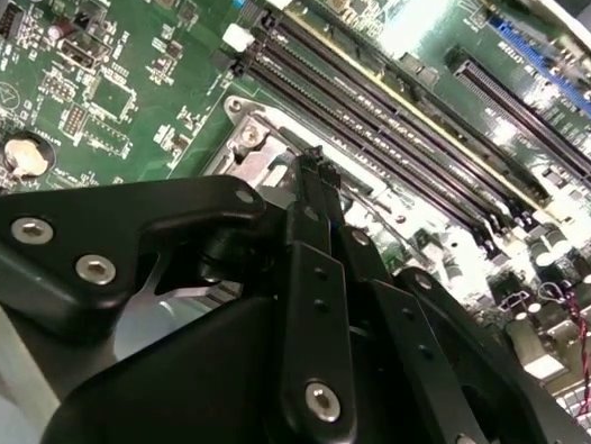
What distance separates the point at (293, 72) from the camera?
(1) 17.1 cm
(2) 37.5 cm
1
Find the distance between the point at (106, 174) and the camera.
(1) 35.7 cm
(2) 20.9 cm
2
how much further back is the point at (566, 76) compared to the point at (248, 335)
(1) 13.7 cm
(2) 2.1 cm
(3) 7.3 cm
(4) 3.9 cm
3
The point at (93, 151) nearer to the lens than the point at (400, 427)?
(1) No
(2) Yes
1
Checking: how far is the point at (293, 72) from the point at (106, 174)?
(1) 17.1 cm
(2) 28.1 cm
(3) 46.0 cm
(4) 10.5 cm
4
